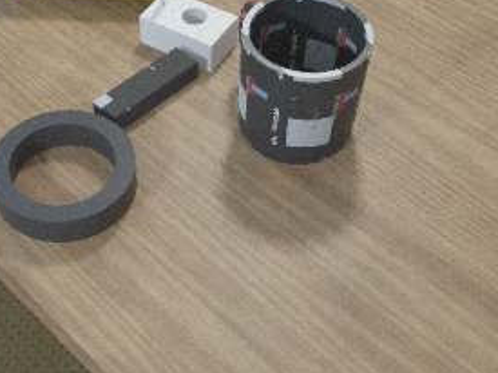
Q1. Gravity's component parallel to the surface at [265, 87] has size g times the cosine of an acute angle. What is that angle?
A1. 0 degrees.

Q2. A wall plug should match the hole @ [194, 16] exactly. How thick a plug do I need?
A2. 2.1 cm.

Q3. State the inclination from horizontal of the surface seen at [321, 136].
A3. 88 degrees.

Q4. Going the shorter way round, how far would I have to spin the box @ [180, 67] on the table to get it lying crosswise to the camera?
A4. 47 degrees.

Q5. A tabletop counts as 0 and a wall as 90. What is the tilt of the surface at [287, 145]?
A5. 88 degrees.

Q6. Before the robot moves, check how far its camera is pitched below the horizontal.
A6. 51 degrees.

